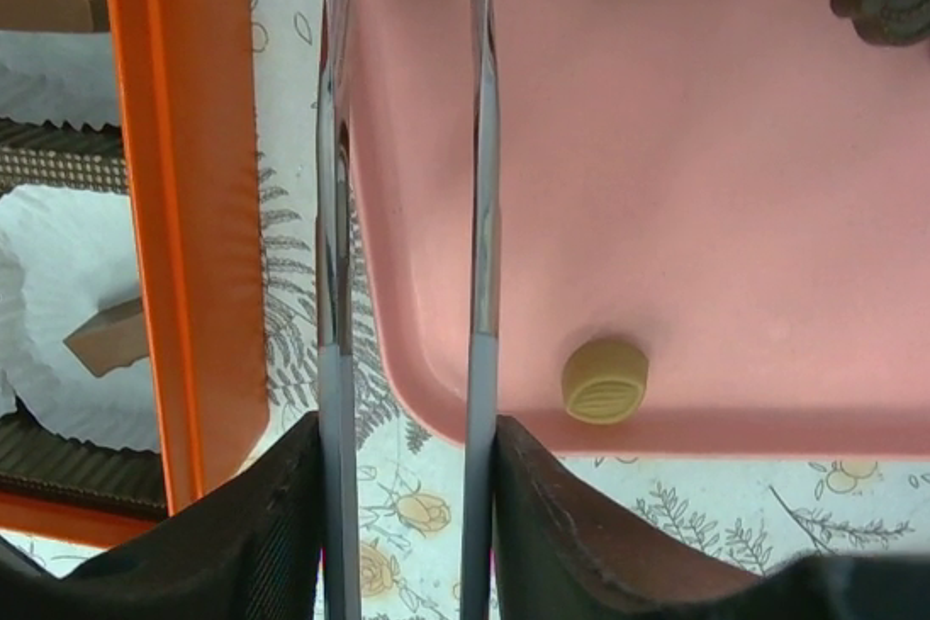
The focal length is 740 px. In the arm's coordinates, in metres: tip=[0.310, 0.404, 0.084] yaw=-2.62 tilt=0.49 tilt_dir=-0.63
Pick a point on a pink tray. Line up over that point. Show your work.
Pink tray: at (829, 223)
Where the gripper would land: (466, 293)
Offset right in the picture ≈ 0.093 m
Offset up in the picture ≈ 0.027 m
Picture right, in the arm's axes = (cos(yaw), sin(yaw)) = (cos(-2.62), sin(-2.62)) = (-0.867, -0.498)
Picture up, in the arm's axes = (-sin(yaw), cos(yaw)) = (0.498, -0.867)
Move = offset right · picture right + offset up · picture up = 0.093 · (-0.867, -0.498) + 0.027 · (0.498, -0.867) = (-0.067, -0.070) m
Goal = tip + move = (0.310, 0.404) + (-0.067, -0.070) = (0.243, 0.334) m
Length of the move = √((-0.067)² + (-0.070)²) = 0.097 m
Lined up to begin with (within 0.02 m)? 0.097 ≥ 0.02, so no
